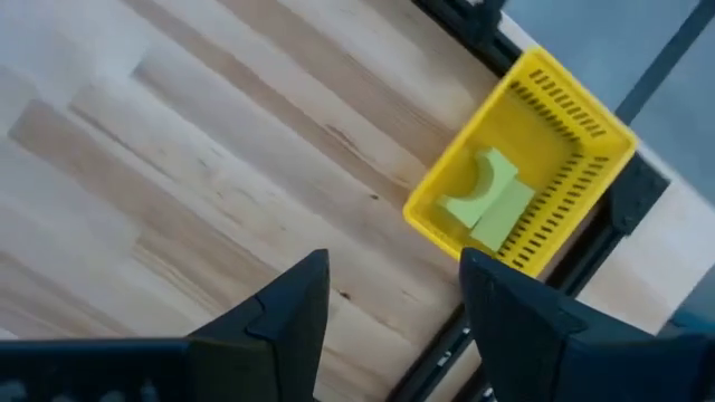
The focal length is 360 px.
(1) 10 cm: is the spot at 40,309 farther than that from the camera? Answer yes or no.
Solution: Yes.
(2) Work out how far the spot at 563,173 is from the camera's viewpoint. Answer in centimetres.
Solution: 31.3 cm.
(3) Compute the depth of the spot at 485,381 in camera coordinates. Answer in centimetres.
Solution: 32.9 cm.
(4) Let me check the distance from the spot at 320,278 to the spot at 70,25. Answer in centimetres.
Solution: 31.6 cm.
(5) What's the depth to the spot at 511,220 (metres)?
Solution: 0.308 m.
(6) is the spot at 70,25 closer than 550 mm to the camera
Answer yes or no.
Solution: Yes.
